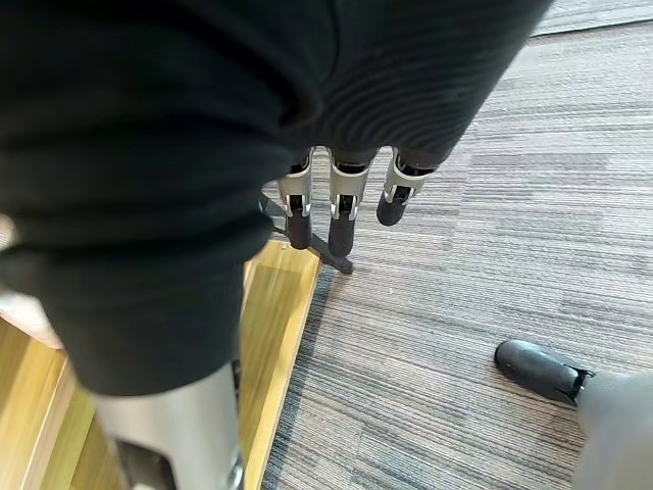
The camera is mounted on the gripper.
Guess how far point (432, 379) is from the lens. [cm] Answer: 53.8
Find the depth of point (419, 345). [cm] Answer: 56.0
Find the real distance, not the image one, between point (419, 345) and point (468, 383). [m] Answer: 0.095
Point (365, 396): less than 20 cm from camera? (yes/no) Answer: No.
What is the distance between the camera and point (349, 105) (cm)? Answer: 6.3
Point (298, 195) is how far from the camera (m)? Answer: 0.132
